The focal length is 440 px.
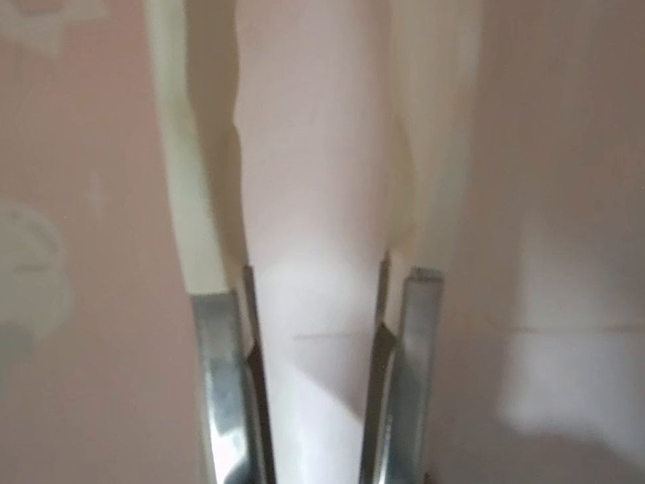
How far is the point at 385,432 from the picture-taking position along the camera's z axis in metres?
0.072

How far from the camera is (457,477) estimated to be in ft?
0.476

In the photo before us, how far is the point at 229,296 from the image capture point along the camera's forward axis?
0.071m

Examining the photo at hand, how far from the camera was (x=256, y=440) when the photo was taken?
7.1 cm

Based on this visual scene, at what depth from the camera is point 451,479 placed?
0.482 ft

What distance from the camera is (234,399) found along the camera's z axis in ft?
0.230
